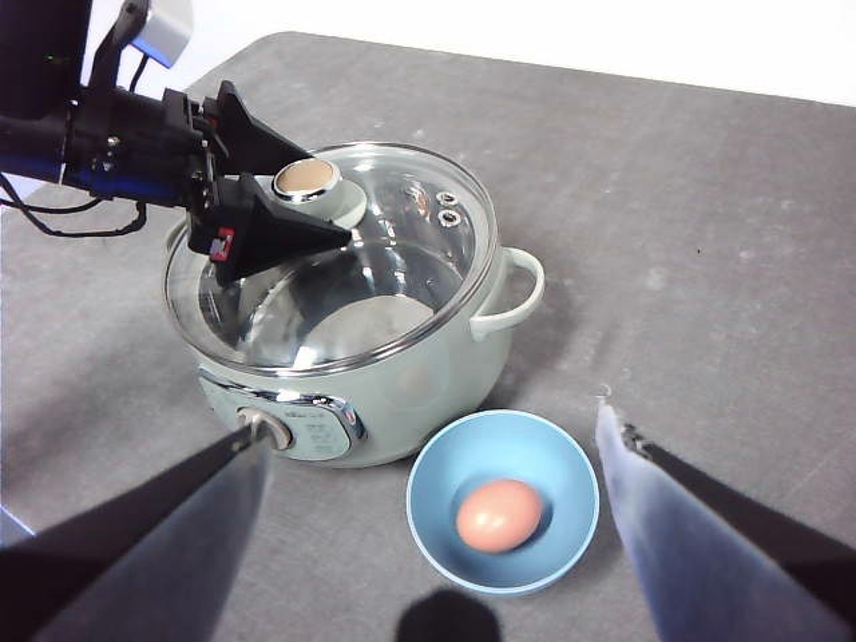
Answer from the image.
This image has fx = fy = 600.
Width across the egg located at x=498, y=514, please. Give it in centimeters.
5.8 centimeters

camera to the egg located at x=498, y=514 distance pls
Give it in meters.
0.385 meters

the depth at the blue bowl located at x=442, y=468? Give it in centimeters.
41.6 centimeters

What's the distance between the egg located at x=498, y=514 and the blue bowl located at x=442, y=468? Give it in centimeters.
5.2 centimeters

